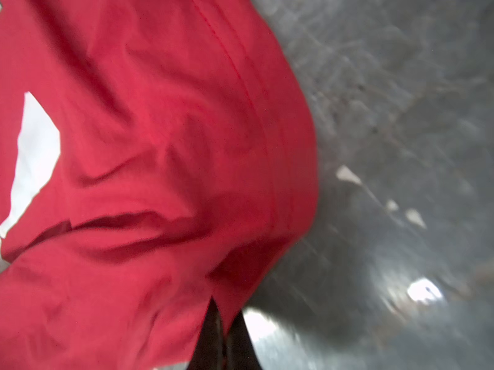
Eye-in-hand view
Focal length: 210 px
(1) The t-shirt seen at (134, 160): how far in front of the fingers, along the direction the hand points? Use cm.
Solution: 3.5 cm or so.
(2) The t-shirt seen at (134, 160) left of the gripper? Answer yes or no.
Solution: yes
